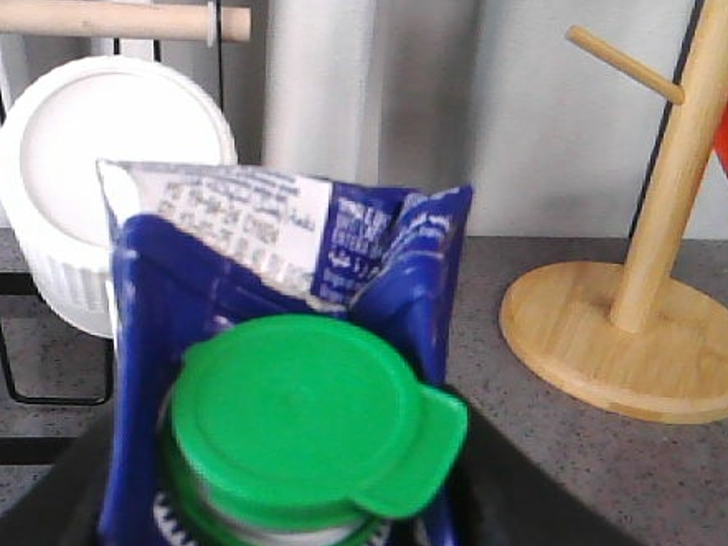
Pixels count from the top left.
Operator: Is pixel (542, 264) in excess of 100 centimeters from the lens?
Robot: No
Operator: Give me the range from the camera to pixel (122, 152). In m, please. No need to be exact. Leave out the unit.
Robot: 0.26
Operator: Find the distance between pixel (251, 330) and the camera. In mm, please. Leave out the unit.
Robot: 96
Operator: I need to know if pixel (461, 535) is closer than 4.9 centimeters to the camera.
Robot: No
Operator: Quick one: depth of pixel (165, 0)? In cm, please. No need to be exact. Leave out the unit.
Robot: 44
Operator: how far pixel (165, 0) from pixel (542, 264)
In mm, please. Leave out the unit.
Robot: 275
